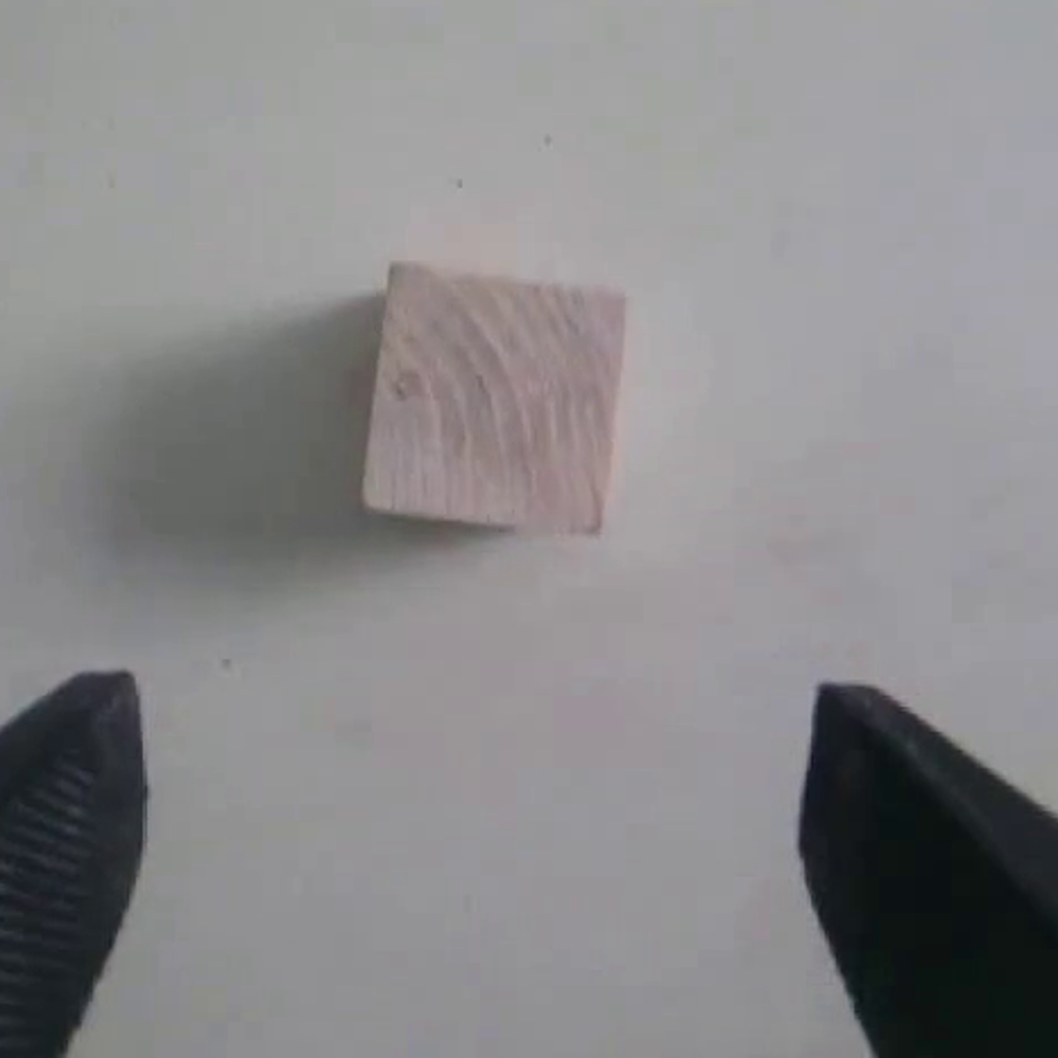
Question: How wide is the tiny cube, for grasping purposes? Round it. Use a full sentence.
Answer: To grasp the tiny cube, the gripper must open about 4 centimeters.

